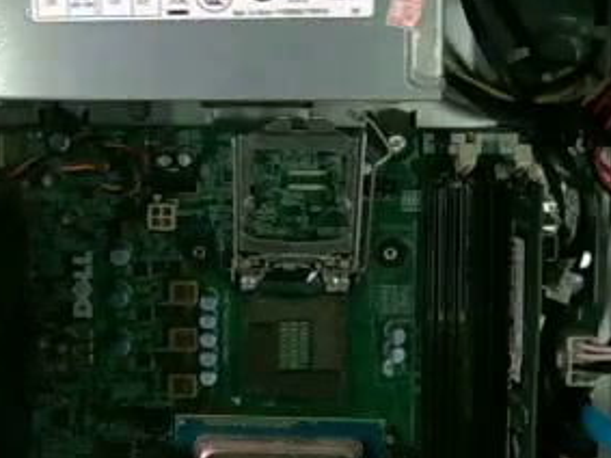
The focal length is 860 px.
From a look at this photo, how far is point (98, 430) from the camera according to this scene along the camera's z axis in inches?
13.55

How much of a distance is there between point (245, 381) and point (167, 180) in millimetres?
85

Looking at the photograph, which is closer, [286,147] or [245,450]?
[245,450]

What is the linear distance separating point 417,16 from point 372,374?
18.9 cm

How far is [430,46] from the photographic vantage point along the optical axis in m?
0.19

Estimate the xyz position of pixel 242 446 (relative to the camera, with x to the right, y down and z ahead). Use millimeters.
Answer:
(-11, 38, 154)

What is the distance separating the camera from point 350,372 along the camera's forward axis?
34.7cm

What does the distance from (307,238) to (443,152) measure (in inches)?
2.46

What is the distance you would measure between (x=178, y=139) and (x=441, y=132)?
10.3 cm

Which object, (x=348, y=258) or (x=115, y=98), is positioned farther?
(x=348, y=258)

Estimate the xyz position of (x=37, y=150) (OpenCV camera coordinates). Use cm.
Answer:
(-10.5, -3.1, 32.7)

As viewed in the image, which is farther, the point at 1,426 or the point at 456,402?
the point at 456,402

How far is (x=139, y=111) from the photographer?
334 millimetres

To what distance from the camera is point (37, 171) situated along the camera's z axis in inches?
12.86

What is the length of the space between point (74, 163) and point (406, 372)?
6.10 inches

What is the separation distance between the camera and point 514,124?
0.33 m

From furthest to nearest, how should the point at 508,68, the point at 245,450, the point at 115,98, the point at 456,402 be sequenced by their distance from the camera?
the point at 456,402 > the point at 508,68 > the point at 115,98 > the point at 245,450

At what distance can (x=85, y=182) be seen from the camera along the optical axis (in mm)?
331

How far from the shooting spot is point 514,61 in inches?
13.13

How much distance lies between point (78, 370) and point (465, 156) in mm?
172

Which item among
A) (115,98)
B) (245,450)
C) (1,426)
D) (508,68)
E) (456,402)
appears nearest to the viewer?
(245,450)

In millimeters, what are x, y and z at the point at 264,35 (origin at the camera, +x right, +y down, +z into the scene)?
(-9, -44, 190)

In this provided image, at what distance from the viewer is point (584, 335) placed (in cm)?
33.2
